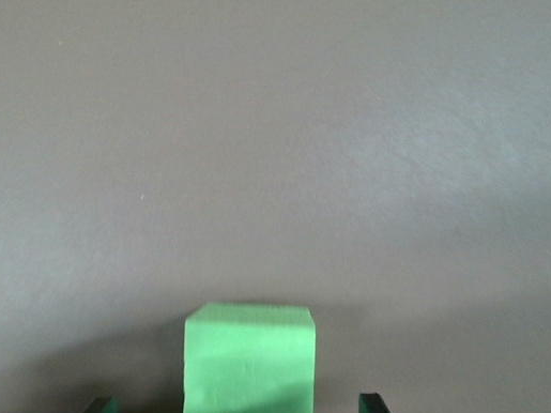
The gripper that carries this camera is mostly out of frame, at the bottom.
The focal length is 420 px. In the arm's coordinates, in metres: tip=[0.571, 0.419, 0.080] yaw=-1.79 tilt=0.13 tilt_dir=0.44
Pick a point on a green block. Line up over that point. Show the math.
Green block: at (248, 355)
Where the gripper would land: (247, 377)
Offset right in the image ≈ 0.001 m
Offset up in the image ≈ 0.010 m
Image right, in the arm's axes = (cos(yaw), sin(yaw)) = (cos(-1.79), sin(-1.79)) = (-0.217, -0.976)
Image up, in the arm's axes = (-sin(yaw), cos(yaw)) = (0.976, -0.217)
Move = offset right × image right + offset up × image up = 0.001 × (-0.217, -0.976) + 0.010 × (0.976, -0.217) = (0.010, -0.003) m
New position = tip + move = (0.571, 0.419) + (0.010, -0.003) = (0.581, 0.416) m
Distance to move = √(0.010² + (-0.003)²) = 0.010 m
Lined up already (within 0.02 m)? 0.010 < 0.02, so yes
